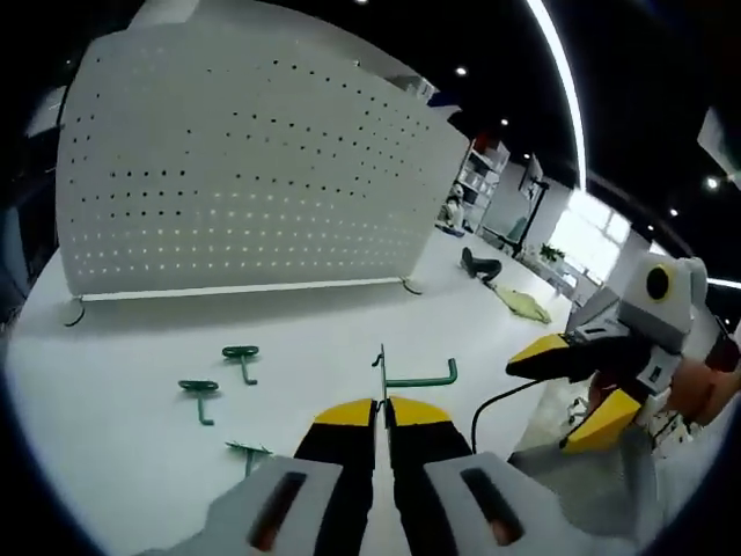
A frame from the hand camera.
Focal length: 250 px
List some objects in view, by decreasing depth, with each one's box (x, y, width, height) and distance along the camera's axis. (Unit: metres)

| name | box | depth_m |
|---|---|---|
| green potted plant | [540, 243, 25, 22] | 3.174 |
| yellow-green cloth | [489, 283, 62, 41] | 0.776 |

